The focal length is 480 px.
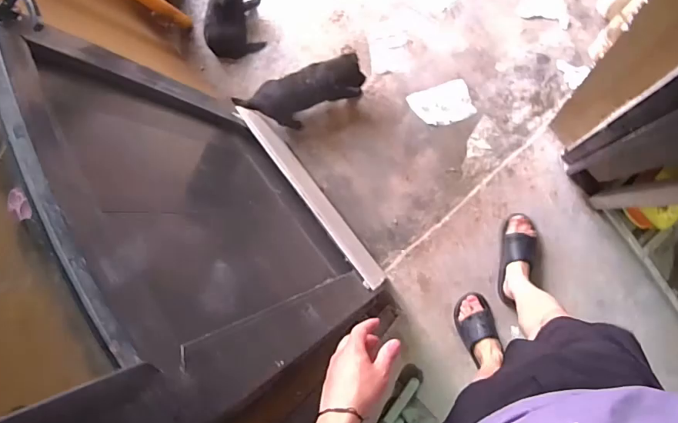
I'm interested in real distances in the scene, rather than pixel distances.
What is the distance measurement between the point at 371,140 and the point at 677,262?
1017 mm

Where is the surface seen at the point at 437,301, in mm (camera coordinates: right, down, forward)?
(286, 263, 1350)

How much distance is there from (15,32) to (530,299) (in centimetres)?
114.3

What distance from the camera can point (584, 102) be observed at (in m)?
0.903

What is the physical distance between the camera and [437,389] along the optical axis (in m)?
1.329

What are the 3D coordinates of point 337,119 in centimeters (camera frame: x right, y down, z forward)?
(-0.5, -29.0, 148.3)

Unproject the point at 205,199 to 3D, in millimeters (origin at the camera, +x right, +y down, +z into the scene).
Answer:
(-402, -38, 1396)

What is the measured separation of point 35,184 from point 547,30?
143.1cm

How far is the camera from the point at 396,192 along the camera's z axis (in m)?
1.430

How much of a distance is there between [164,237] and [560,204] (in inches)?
46.82

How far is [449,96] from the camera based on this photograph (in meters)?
1.407

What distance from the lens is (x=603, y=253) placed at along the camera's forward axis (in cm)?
121.2

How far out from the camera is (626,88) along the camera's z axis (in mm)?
675

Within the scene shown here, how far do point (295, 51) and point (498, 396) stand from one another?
1.293 m

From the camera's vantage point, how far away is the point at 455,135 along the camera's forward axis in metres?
1.391

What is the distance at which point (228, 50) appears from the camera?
1.580 m

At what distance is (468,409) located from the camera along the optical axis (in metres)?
0.620

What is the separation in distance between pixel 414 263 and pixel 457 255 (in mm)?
128
